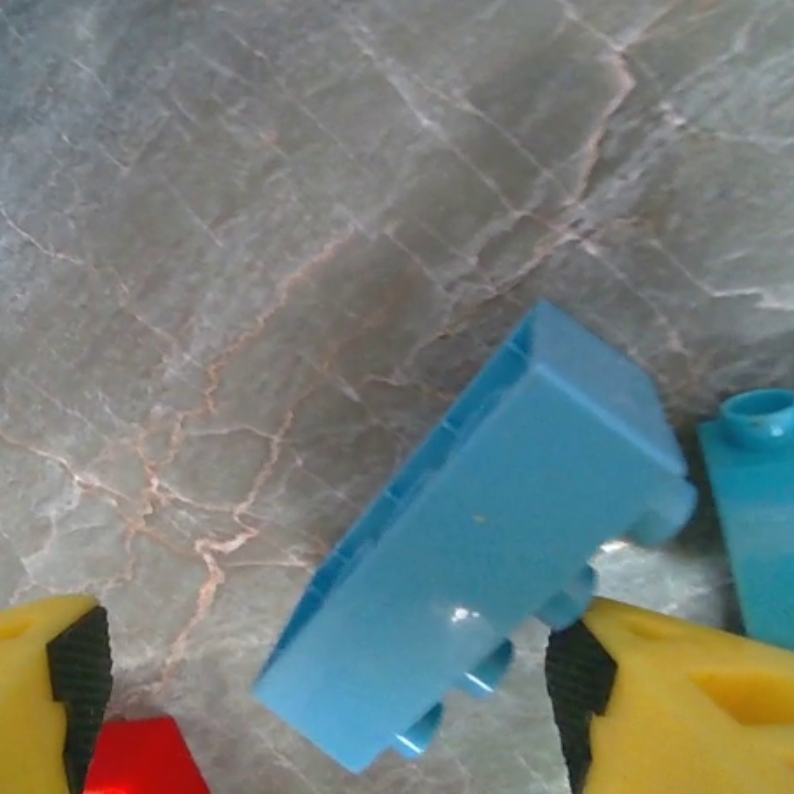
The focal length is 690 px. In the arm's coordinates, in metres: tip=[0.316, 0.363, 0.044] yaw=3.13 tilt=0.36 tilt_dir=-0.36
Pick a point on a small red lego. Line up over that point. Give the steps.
Small red lego: pixel (141, 758)
Going straight down, the gripper lands at: (329, 625)
Offset right in the picture ≈ -0.046 m
Offset up in the picture ≈ -0.060 m
Picture right, in the arm's axes = (cos(yaw), sin(yaw)) = (cos(3.13), sin(3.13)) = (-1.000, 0.012)
Picture up, in the arm's axes = (-sin(yaw), cos(yaw)) = (-0.012, -1.000)
Move = offset right · picture right + offset up · picture up = -0.046 · (-1.000, 0.012) + (-0.060) · (-0.012, -1.000) = (0.047, 0.059) m
Target = tip + move = (0.316, 0.363) + (0.047, 0.059) = (0.363, 0.422) m
Length of the move = √(0.047² + 0.059²) = 0.075 m
Lined up before the move (within 0.02 m)? 0.075 ≥ 0.02, so no
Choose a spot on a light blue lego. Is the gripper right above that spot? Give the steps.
Light blue lego: pixel (793, 461)
Going straight down, the gripper lands at: (329, 625)
Offset right in the picture ≈ 0.053 m
Offset up in the picture ≈ 0.027 m
Picture right, in the arm's axes = (cos(yaw), sin(yaw)) = (cos(3.13), sin(3.13)) = (-1.000, 0.012)
Picture up, in the arm's axes = (-sin(yaw), cos(yaw)) = (-0.012, -1.000)
Move = offset right · picture right + offset up · picture up = 0.053 · (-1.000, 0.012) + 0.027 · (-0.012, -1.000) = (-0.053, -0.026) m
Target = tip + move = (0.316, 0.363) + (-0.053, -0.026) = (0.263, 0.337) m
Length of the move = √((-0.053)² + (-0.026)²) = 0.059 m
Lined up (within 0.02 m)? 0.059 ≥ 0.02, so no
